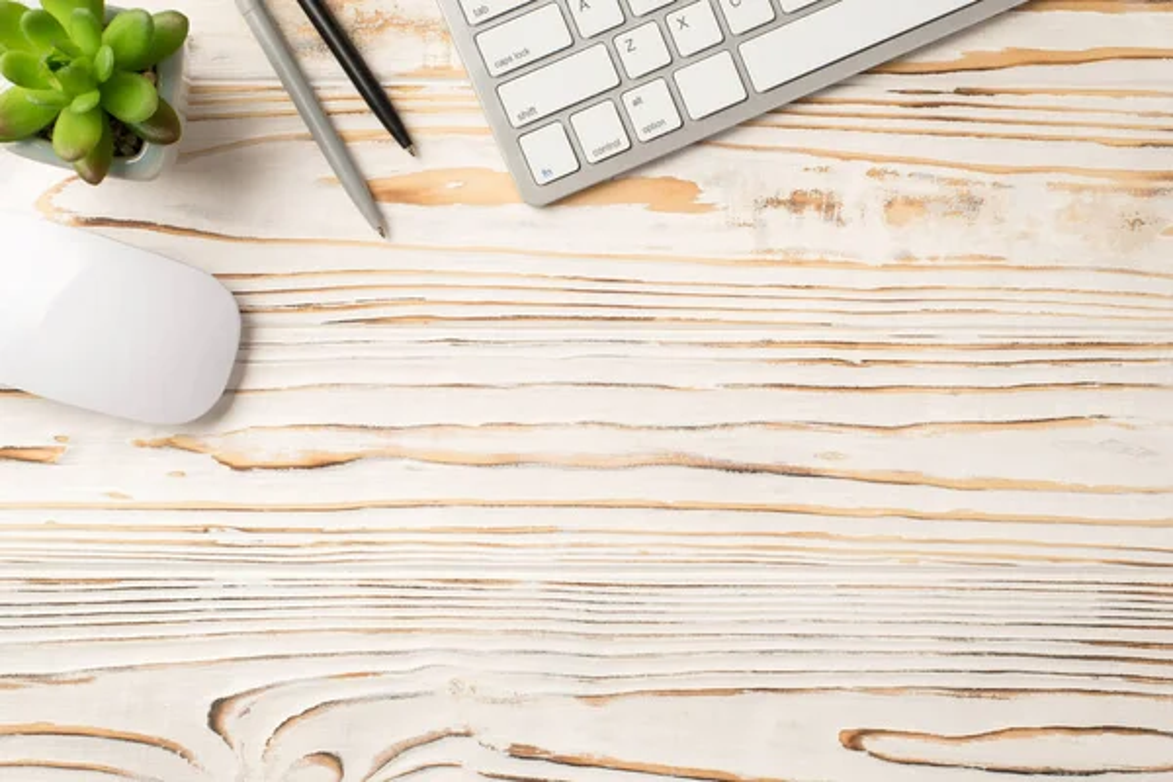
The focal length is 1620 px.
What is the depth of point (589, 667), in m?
0.58
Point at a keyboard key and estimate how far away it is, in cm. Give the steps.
Location: (558, 86)
Opposite edges: (505, 108), (612, 63)
Size in pixels = sqrt((612 - 505)^2 + (108 - 63)^2) = 116 px
Physical size ≈ 4.0 cm
Depth = focal length * physical size / size in pixels = 1620 * 4.0 / 116 = 55.9 cm
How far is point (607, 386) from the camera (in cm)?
57.5
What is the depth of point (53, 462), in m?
0.57
